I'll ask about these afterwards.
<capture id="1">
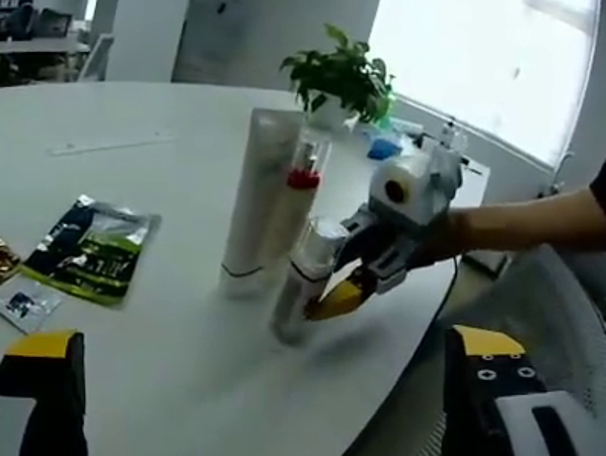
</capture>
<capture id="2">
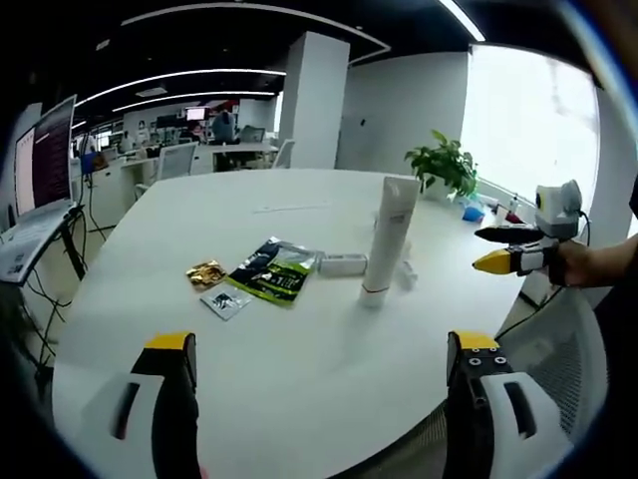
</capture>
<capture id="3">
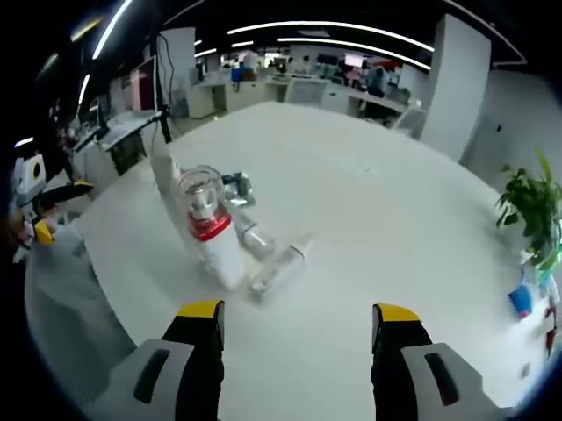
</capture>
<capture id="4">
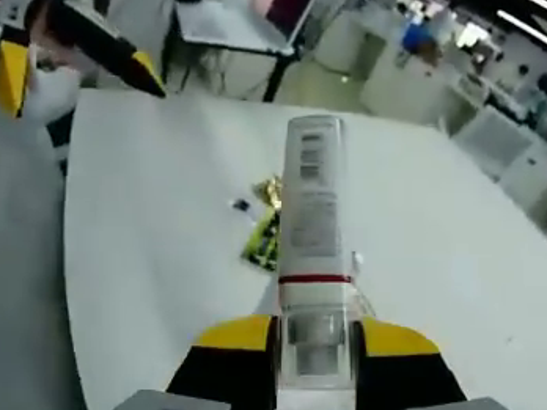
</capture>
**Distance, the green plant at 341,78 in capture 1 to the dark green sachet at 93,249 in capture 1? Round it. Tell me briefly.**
Straight line: 92 centimeters.

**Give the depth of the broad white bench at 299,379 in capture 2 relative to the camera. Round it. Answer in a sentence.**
It's roughly 19 centimeters from the lens.

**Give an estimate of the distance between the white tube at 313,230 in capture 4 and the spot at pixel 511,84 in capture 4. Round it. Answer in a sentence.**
That's roughly 603 centimeters.

